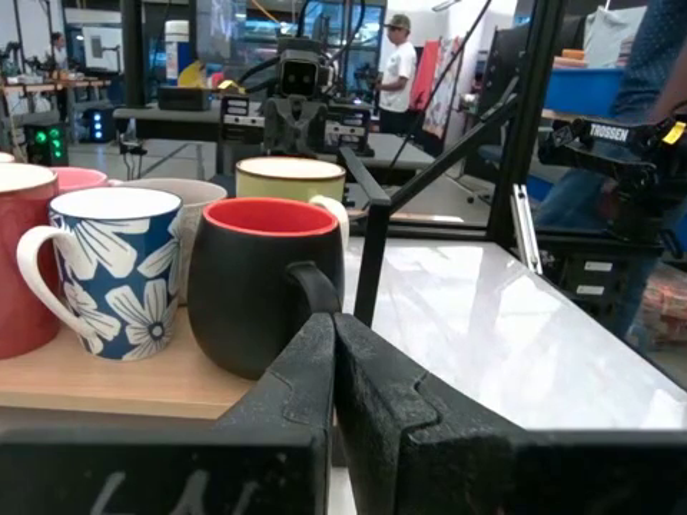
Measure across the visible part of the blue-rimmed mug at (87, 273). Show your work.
Real size: about 9.7 cm
Endpoints: (21, 272), (179, 275)
Size in the image = sqrt((179 - 21)^2 + (275 - 272)^2) = 158 px
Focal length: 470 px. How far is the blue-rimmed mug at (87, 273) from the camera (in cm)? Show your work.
Depth = focal length * real size / size in the image = 470 * 9.7 / 158 = 28.9 cm
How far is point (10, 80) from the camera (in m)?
3.642
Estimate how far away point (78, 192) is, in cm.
32.9
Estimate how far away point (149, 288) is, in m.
0.313
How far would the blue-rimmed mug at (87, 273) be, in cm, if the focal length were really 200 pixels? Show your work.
Depth = focal length * real size / size in the image = 200 * 9.7 / 158 = 12.3 cm
